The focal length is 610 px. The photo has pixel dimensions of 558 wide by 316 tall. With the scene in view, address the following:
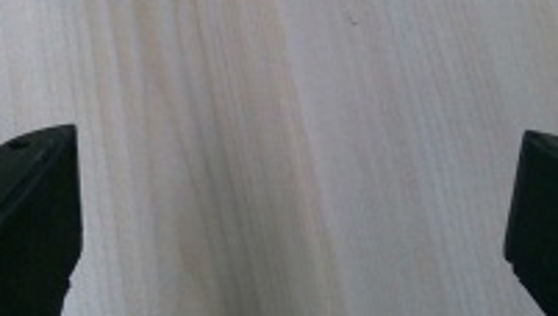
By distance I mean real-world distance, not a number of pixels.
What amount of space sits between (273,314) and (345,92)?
0.213 ft

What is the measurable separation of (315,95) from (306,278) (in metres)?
0.051

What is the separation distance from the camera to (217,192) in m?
0.168

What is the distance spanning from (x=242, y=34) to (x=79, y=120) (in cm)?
5.2

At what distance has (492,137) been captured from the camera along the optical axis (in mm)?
178

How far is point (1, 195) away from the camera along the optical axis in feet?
0.237

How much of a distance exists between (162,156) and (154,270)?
0.102ft

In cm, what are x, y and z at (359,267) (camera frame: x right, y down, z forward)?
(2.2, 3.0, 17.1)

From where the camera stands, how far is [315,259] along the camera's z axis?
170mm

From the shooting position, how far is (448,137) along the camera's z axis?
176mm

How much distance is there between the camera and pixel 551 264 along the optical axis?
0.299ft

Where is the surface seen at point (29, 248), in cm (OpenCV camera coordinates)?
(-3.2, 1.1, 7.6)

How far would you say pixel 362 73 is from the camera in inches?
6.90

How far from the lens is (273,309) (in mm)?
168

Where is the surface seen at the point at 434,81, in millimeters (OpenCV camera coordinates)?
(45, -22, 177)

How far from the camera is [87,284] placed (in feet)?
0.533

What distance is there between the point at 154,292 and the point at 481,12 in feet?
0.407

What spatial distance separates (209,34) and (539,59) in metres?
0.097
